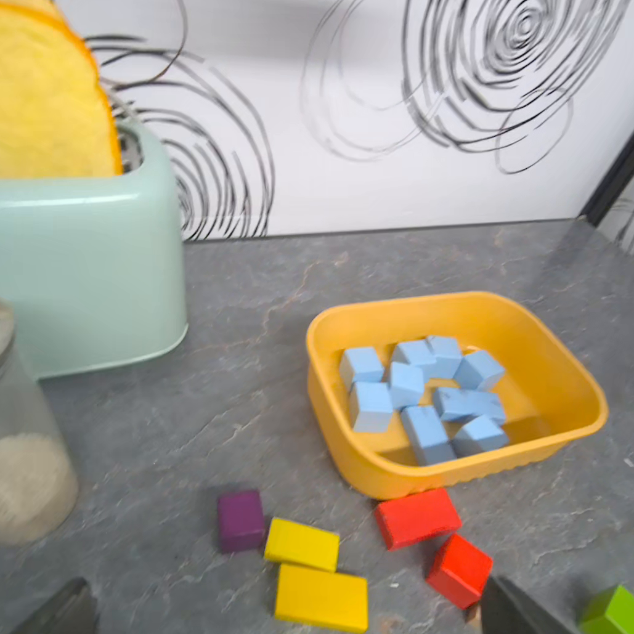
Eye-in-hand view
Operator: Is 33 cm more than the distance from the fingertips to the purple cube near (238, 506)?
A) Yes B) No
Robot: A) Yes
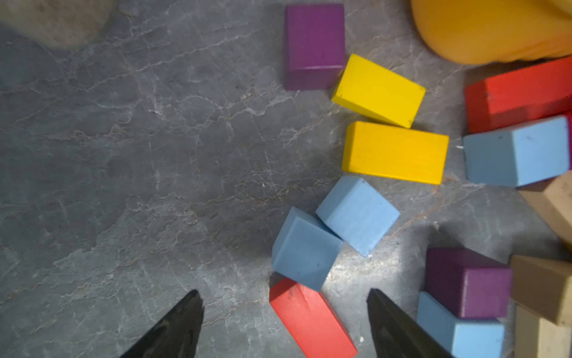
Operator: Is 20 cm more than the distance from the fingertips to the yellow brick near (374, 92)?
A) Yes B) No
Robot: A) Yes
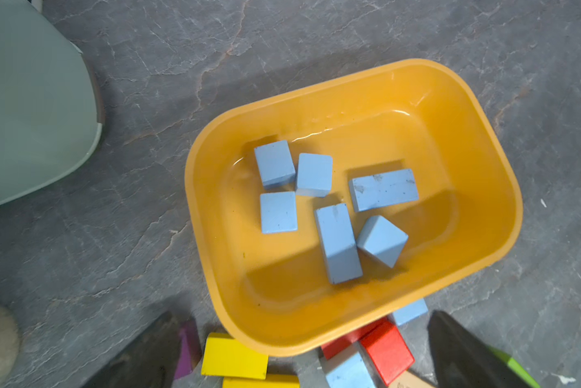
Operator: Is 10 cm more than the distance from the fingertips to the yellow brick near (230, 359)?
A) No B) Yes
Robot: A) No
